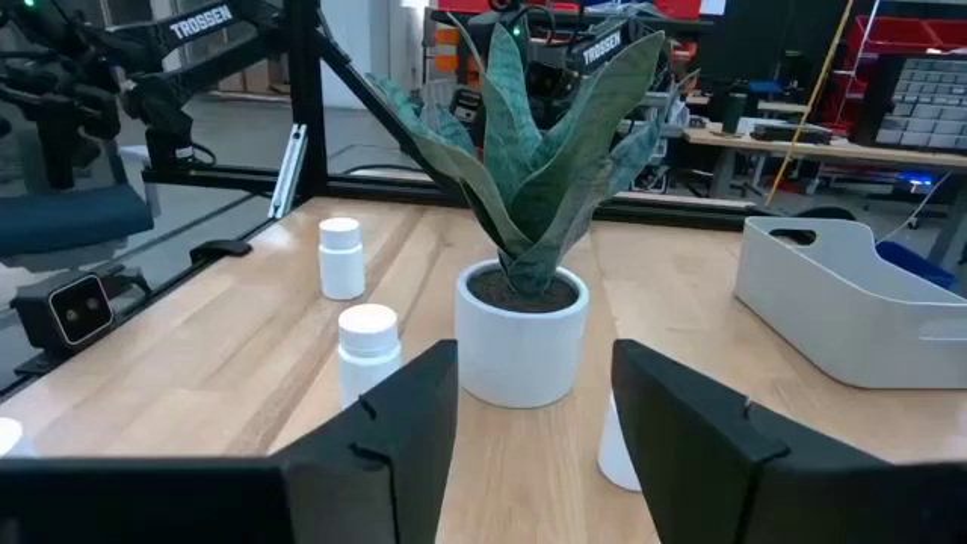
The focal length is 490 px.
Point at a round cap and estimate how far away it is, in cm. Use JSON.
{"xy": [340, 227], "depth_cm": 44.8}
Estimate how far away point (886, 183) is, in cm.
364.0
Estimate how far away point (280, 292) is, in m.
0.48
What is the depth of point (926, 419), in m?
0.36
